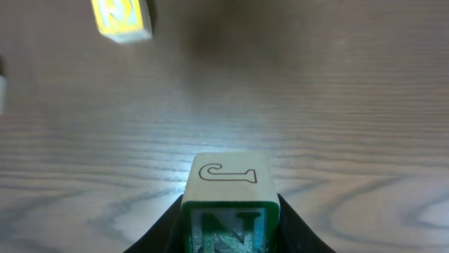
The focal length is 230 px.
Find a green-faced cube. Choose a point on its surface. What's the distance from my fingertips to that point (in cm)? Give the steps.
Where the fingertips would meet: at (224, 207), depth ≈ 9.5 cm
Green-faced cube: at (229, 207), depth ≈ 6.8 cm
Ahead = object depth − fingertip depth = 6.8 − 9.5 = -2.7 cm
Right of the fingertips ≈ 0.2 cm
Down from the fingertips ≈ -1.0 cm
Straight-line distance = √(ahead² + right² + down²) = √((-2.7)² + 0.2² + (-1.0)²) = 2.9 cm
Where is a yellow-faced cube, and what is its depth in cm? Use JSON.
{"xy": [122, 15], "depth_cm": 15.4}
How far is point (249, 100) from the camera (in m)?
0.201
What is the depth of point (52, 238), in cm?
20.6
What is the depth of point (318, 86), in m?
0.204
